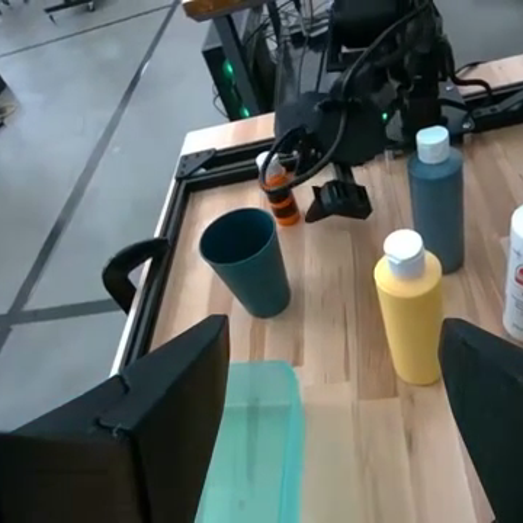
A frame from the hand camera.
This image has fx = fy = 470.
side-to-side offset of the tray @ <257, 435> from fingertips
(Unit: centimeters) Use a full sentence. The off-center distance of the tray @ <257, 435> from the gripper centerline is 4.7 cm left.
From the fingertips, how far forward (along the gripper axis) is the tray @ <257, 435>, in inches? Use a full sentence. Along the tool axis, the tray @ <257, 435> sits beyond the tool tip by 10.3 in.
